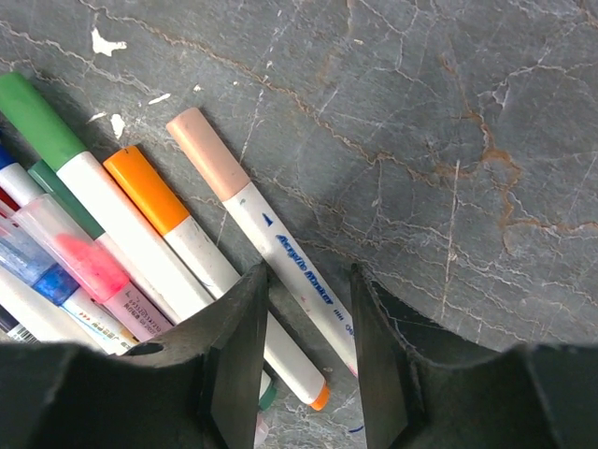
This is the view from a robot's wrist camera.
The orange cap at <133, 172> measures 1.1 centimeters across.
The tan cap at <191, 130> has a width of 1.2 centimeters.
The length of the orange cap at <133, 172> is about 3.0 centimeters.
